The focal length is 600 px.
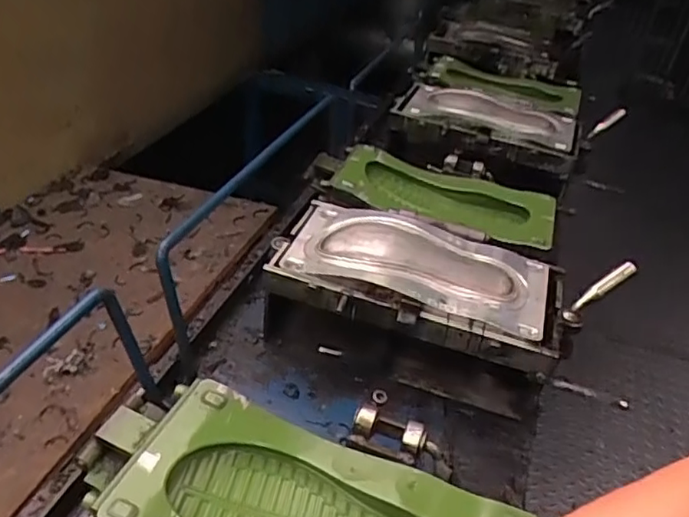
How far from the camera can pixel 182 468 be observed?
1.842ft

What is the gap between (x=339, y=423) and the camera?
817 millimetres

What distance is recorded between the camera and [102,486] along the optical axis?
0.554 m

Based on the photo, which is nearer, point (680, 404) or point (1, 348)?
point (1, 348)

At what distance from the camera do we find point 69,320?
572 millimetres

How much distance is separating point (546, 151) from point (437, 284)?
2.099 ft

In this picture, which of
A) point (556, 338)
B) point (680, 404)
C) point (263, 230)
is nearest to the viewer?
point (556, 338)

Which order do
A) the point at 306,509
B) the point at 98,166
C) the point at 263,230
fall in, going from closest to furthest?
the point at 306,509 → the point at 263,230 → the point at 98,166

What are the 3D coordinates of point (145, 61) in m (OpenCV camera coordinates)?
(-0.495, -0.489, 1.502)

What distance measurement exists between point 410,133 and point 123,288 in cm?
73.3

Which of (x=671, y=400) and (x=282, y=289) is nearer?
(x=282, y=289)

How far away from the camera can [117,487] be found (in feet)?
1.691

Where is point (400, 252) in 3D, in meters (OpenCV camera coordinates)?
(0.077, -0.008, 0.833)

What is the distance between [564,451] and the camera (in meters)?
1.706

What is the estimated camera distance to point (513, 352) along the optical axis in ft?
2.540

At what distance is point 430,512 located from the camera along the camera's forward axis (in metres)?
0.545

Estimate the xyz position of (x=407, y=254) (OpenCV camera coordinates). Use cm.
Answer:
(8.6, -0.6, 83.5)

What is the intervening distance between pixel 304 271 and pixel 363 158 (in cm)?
33.0

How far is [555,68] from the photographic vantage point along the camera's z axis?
200.2 centimetres

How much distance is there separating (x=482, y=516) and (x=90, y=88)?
115.6cm

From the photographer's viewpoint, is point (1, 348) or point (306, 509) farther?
point (1, 348)

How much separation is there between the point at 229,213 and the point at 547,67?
1272mm

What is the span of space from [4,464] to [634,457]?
1.641 metres
